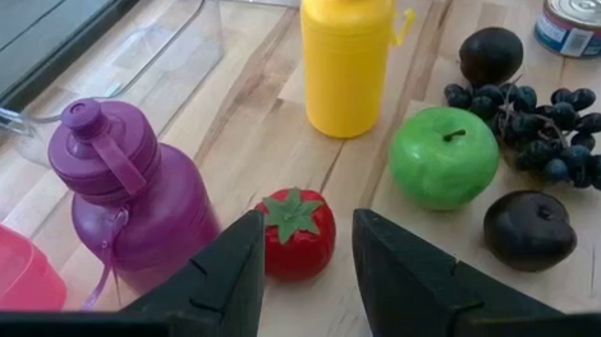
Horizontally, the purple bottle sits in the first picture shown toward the left.
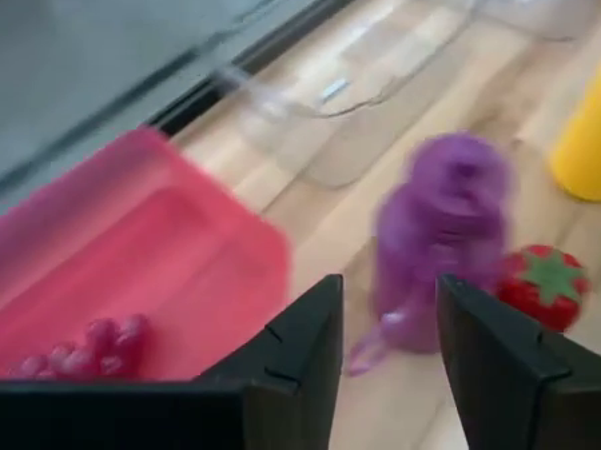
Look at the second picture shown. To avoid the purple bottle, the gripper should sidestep left.
